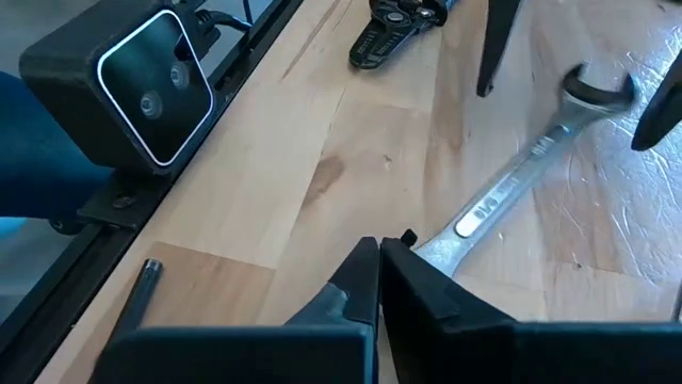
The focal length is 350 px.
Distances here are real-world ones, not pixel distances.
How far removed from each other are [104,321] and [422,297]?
0.324 ft

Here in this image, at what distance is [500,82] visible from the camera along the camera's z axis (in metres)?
0.18

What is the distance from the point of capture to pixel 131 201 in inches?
5.02

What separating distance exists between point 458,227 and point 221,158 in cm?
10.0

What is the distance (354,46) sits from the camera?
190 millimetres

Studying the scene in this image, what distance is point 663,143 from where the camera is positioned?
15.5 cm

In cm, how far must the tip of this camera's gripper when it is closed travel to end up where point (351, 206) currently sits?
2.8

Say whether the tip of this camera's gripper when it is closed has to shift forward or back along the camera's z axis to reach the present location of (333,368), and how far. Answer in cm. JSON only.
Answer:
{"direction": "back", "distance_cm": 7.4}

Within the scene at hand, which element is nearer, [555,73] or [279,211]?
[279,211]

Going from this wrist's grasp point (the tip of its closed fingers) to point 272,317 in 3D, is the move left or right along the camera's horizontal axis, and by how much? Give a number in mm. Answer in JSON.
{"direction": "left", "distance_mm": 34}

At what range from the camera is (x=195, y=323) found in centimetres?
10.5

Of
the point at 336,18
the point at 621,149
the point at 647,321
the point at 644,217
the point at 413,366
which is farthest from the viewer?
the point at 336,18

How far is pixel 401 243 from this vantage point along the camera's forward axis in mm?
100

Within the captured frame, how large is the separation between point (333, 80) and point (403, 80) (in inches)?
1.45

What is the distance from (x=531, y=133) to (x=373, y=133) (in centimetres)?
7.3

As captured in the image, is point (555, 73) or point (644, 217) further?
point (555, 73)

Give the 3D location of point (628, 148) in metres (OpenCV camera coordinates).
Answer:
(0.126, -0.020, 0.153)

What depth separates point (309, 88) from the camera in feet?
0.58

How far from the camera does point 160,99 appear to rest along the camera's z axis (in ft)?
0.39

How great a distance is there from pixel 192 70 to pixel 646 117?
0.556ft

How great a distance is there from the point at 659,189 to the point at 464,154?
0.258ft

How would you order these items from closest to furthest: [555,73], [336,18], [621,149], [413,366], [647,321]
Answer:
1. [413,366]
2. [647,321]
3. [621,149]
4. [555,73]
5. [336,18]

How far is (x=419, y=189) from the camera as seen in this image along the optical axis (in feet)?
0.45

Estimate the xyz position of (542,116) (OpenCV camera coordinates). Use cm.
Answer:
(9.4, -3.7, 16.5)

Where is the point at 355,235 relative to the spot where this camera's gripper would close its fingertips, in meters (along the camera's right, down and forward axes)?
(-0.008, -0.003, 0.016)

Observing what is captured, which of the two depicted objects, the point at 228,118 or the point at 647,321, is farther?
the point at 228,118

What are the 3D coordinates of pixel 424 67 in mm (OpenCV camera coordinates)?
(42, -68, 188)
